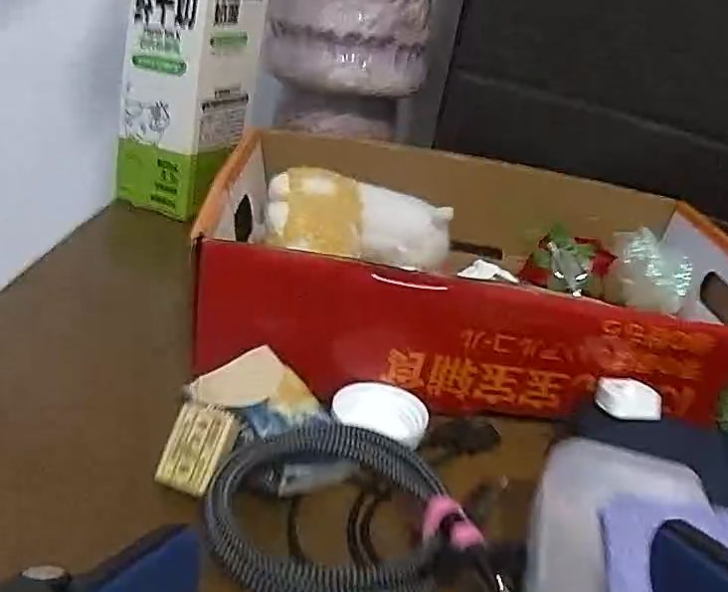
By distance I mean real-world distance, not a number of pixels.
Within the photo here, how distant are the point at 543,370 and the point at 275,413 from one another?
0.124m

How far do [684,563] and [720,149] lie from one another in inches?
19.84

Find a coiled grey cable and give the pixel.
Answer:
(319, 536)

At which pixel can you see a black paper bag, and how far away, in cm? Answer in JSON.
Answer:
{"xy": [628, 29], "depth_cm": 52.0}

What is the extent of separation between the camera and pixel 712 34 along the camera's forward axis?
1.660 ft

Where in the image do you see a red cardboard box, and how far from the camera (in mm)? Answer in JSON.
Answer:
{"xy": [488, 357], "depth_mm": 327}

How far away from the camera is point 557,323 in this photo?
320 millimetres

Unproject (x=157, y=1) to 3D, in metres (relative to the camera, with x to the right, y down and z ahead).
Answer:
(-0.143, -0.202, 0.468)

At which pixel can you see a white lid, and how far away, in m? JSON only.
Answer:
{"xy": [381, 412], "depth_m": 0.309}

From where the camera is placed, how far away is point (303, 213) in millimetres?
417

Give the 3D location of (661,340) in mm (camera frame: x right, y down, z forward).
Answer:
(138, 20, 325)

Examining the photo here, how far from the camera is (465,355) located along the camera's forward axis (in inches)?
12.88

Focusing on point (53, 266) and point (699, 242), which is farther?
point (699, 242)

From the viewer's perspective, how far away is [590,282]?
470 mm

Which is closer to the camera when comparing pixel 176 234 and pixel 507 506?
pixel 507 506

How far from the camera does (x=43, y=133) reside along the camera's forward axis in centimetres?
72.3

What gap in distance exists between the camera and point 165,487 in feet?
0.888

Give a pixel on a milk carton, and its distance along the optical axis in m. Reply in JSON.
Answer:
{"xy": [190, 59], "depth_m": 0.471}

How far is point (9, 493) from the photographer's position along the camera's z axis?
0.251m

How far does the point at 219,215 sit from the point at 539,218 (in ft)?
0.902

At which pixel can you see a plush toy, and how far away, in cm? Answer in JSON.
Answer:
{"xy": [369, 218], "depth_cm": 45.6}

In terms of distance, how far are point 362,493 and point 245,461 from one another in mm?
52

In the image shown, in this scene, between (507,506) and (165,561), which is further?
(507,506)
